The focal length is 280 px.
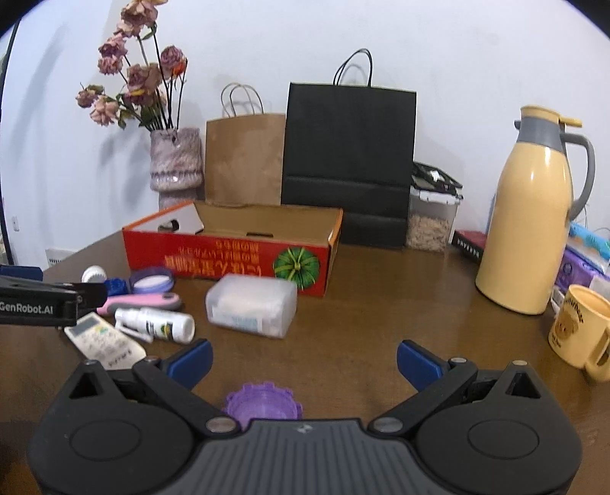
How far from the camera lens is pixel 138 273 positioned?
0.371 metres

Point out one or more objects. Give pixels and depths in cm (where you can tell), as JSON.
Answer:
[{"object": "yellow mug", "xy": [580, 329]}, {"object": "cream thermos jug", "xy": [530, 217], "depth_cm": 29.9}, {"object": "purple ridged cap", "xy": [262, 406], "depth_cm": 17.7}]

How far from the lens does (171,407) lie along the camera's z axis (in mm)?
61

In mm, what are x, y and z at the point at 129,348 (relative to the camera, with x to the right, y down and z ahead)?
(-158, 66, 212)

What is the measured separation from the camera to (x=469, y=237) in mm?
554

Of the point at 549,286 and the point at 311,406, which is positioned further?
the point at 549,286

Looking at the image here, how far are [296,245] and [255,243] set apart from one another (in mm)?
52

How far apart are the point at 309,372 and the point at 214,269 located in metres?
0.210

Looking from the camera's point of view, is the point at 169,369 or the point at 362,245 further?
the point at 362,245

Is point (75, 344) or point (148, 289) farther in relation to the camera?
point (148, 289)

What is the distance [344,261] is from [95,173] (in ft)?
2.941

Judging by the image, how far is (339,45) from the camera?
50.1cm

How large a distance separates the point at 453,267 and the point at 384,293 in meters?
0.205

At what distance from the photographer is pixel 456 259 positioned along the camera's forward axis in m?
0.536

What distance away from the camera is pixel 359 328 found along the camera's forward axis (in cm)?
31.1

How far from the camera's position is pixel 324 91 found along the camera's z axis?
0.475 meters

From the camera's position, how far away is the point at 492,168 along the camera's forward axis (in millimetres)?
558

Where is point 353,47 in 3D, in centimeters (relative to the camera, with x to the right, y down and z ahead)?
(11.3, -53.5, 49.8)
